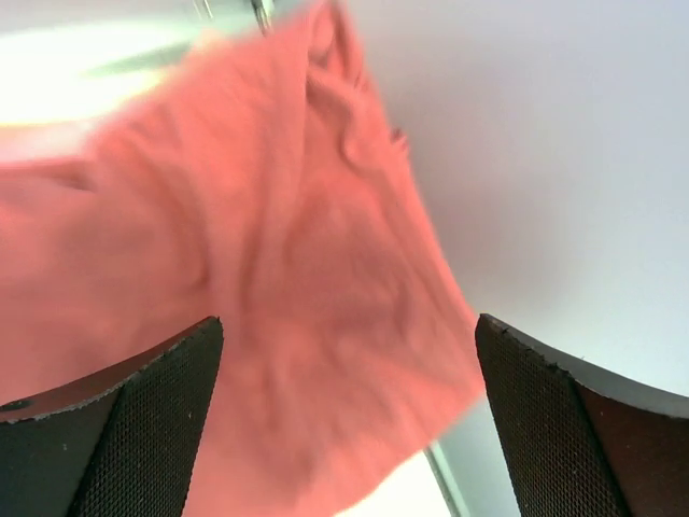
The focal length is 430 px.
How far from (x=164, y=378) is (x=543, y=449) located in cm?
8.9

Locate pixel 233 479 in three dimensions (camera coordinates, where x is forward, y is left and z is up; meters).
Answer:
(0.194, 0.055, -0.099)

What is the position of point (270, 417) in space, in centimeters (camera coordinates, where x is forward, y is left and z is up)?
(20.7, 4.0, -7.4)

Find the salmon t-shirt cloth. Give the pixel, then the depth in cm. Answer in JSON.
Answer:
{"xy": [270, 248], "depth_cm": 21.2}

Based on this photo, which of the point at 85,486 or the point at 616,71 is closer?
the point at 85,486

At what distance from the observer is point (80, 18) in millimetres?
219

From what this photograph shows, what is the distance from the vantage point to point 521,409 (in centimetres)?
10.7

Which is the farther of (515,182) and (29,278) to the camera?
(515,182)

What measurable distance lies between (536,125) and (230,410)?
202 mm

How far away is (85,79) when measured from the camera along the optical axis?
0.714ft

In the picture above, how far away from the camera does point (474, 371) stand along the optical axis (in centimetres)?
24.3

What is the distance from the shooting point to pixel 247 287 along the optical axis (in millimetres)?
208

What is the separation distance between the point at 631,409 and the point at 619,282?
16.4 centimetres

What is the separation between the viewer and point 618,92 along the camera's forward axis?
17.5 cm

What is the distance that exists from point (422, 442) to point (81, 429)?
0.666 feet

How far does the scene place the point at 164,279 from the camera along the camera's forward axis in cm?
19.1

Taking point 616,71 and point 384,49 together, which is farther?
point 384,49

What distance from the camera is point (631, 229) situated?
0.20 meters
